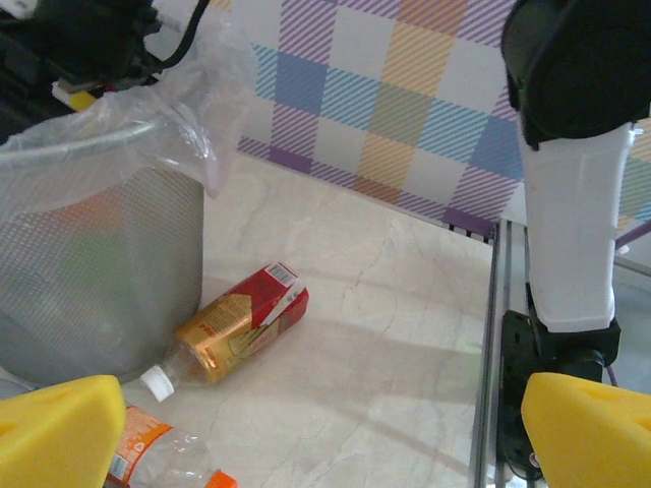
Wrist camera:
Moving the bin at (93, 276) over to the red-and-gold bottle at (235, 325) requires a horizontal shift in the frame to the right.
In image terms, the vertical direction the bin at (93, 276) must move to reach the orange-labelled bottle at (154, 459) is down.
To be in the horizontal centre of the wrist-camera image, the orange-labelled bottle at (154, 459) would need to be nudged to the right.
